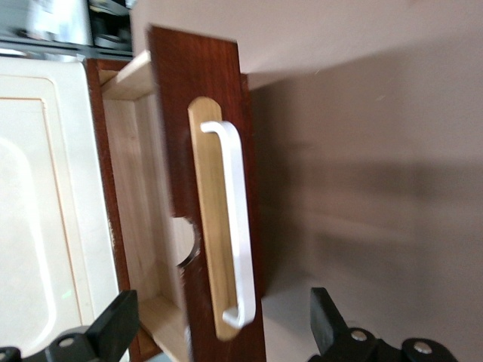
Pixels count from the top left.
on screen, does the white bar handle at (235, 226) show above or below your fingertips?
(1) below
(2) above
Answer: 2
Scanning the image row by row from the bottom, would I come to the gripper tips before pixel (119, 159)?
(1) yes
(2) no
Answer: 1
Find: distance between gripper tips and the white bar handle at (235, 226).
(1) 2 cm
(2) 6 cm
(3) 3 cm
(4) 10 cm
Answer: 2
